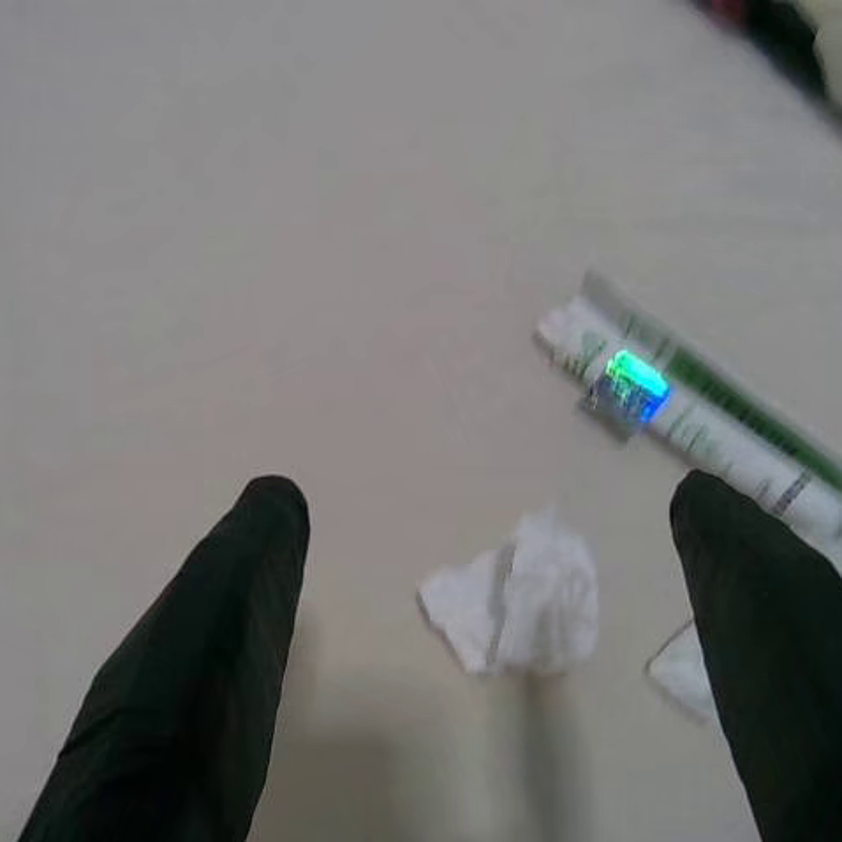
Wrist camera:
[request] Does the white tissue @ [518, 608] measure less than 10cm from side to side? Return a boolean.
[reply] True
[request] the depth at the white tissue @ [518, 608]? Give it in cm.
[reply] 22.1
